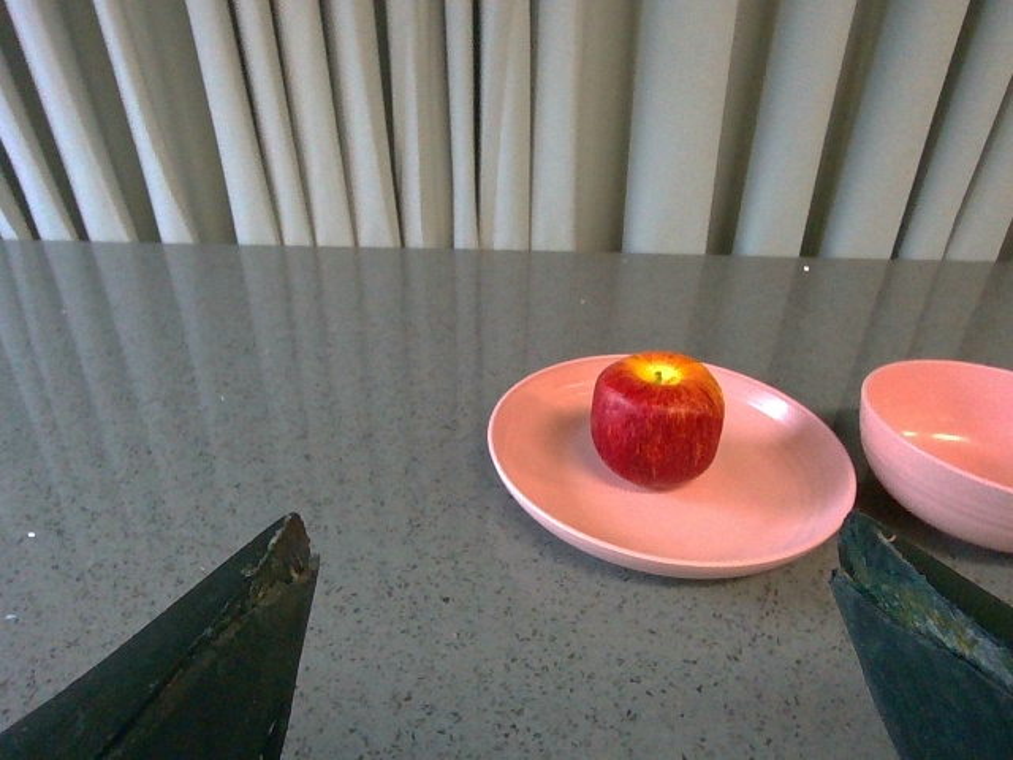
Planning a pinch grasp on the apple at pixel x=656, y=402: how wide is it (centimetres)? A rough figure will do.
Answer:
7 centimetres or so.
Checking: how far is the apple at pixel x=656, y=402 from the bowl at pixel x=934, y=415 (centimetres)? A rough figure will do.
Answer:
20 centimetres or so.
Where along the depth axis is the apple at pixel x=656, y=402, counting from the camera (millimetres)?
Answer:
It's 305 millimetres away.
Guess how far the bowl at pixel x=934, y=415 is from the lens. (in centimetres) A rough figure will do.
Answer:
The bowl at pixel x=934, y=415 sits about 37 centimetres away.
